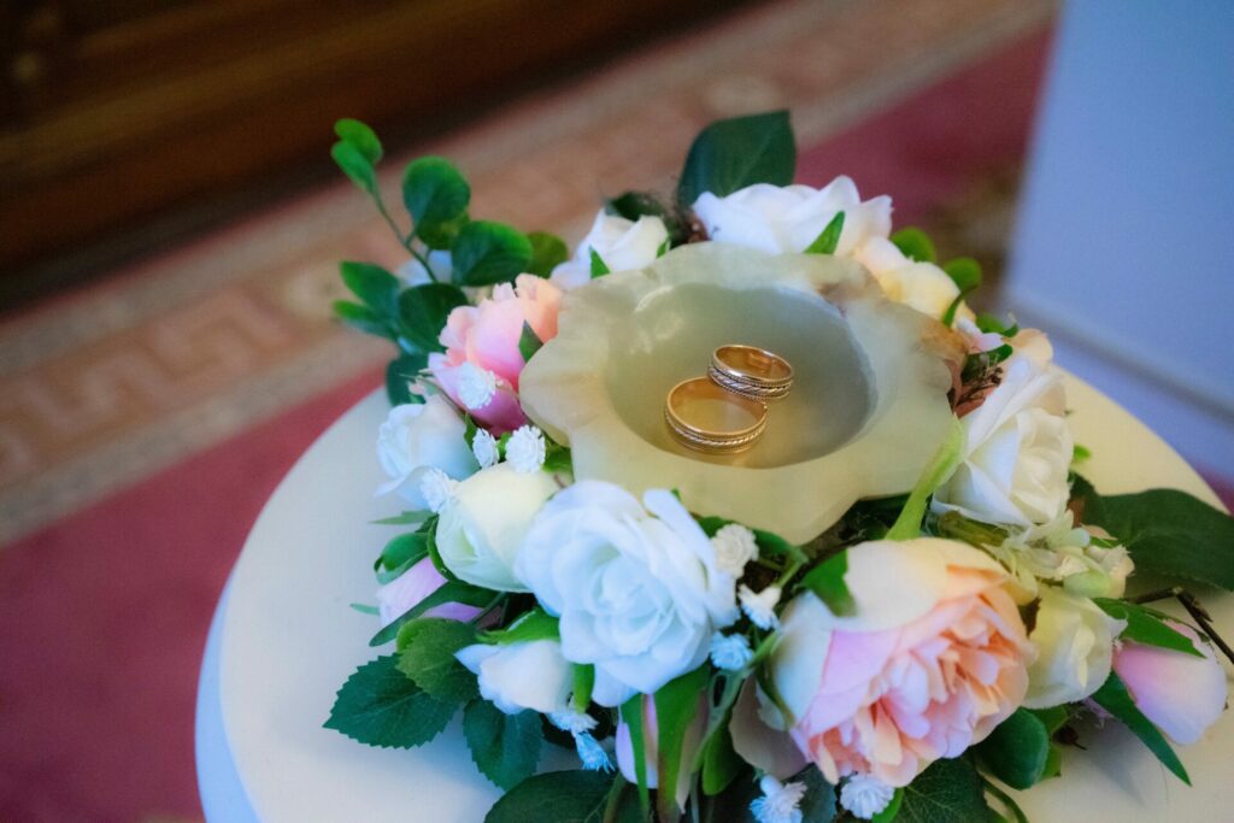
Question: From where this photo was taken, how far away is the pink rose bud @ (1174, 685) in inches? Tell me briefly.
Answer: I'd say 15 inches.

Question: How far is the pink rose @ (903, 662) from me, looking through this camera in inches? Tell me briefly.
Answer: About 13 inches.

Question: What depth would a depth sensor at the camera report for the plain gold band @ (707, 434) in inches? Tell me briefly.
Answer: Around 15 inches.

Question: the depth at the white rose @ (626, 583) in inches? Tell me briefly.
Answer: The depth is 14 inches.

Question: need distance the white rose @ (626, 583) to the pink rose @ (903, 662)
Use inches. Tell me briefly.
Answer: 2 inches or so.

